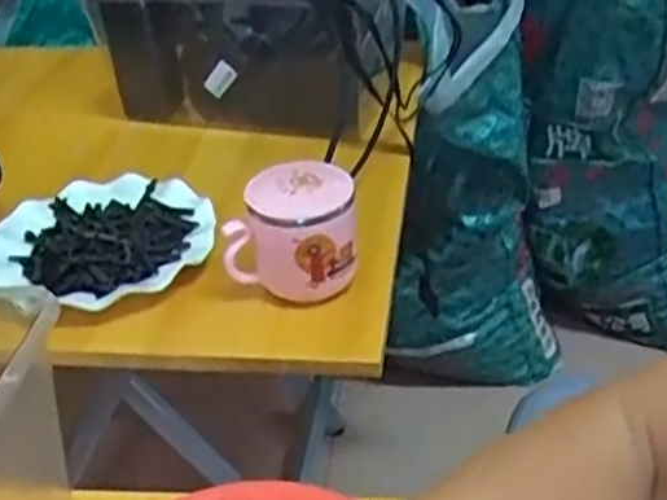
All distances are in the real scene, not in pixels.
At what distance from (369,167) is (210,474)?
380 millimetres

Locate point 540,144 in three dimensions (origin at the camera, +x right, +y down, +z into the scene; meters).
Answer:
(0.260, -0.132, 1.099)

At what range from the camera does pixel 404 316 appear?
114.3cm

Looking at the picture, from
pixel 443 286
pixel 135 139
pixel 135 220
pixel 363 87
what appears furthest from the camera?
pixel 443 286

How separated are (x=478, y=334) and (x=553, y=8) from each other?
45.6cm

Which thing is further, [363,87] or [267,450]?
[267,450]

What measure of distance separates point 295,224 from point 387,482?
28.05 inches

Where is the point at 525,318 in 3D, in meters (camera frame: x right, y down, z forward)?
(0.272, 0.096, 1.242)

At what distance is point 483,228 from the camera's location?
1105 millimetres

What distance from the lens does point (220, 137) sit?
0.897 m

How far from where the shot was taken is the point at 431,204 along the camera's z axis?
1.076 m

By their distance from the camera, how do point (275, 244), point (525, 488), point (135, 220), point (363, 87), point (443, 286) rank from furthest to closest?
point (443, 286) → point (363, 87) → point (135, 220) → point (275, 244) → point (525, 488)

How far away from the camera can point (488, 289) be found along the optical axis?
3.911 ft

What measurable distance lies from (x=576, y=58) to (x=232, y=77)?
0.406 meters

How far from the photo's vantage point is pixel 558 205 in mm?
1171

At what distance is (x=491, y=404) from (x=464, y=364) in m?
0.078

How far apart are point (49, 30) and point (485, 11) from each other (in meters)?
0.679

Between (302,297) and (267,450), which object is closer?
(302,297)

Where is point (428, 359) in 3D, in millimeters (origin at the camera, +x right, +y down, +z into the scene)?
(130, 151, 1212)

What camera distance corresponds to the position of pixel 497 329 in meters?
1.220

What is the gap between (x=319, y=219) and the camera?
62.2 cm

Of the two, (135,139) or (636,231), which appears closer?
(135,139)

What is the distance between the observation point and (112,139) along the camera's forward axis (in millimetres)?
929
